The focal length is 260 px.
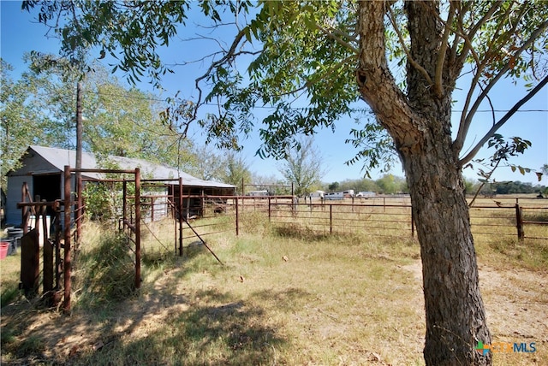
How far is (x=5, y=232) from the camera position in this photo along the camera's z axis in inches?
334

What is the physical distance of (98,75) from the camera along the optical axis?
1435cm

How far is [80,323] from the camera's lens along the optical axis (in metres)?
3.36

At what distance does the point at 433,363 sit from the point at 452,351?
0.66ft

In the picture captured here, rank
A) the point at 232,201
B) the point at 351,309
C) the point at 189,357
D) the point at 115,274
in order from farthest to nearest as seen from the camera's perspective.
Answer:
1. the point at 232,201
2. the point at 115,274
3. the point at 351,309
4. the point at 189,357

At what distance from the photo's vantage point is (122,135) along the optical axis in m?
14.9

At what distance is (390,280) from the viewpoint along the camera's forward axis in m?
4.81

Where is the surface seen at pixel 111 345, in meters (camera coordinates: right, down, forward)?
(-1.86, 1.87, 2.93)

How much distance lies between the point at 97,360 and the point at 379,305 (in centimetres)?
357

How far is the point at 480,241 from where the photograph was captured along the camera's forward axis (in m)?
6.66

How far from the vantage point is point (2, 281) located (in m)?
4.41

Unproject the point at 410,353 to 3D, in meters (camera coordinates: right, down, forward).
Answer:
(1.42, 1.77, 2.66)

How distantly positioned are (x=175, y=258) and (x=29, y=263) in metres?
2.66

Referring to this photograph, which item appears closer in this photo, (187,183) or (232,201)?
(187,183)

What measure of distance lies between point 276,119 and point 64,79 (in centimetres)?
215

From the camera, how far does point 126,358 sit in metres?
2.68

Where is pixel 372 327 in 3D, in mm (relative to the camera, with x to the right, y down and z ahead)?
(1229, 1804, 3184)

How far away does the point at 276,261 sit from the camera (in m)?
6.04

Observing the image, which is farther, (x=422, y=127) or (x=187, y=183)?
(x=187, y=183)

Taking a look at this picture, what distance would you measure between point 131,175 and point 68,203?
8553 millimetres

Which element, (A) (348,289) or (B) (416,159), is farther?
(A) (348,289)

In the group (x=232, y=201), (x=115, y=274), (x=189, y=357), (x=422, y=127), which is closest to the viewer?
(x=422, y=127)

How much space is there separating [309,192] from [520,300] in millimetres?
17721
